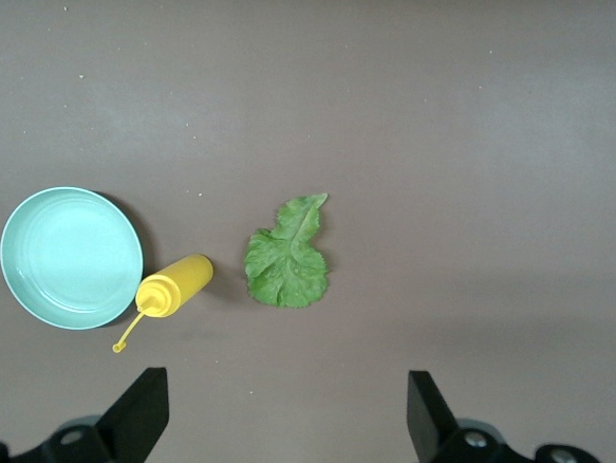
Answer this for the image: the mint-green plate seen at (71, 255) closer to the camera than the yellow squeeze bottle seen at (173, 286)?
no
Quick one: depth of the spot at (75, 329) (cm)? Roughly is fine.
Close to 57 cm.
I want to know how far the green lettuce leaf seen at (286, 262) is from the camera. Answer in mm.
It's 558 mm away.
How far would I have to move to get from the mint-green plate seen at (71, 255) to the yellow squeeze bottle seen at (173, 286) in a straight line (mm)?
Roughly 239 mm in a straight line.
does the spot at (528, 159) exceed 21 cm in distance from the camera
yes
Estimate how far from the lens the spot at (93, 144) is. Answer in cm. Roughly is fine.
Around 57 cm.
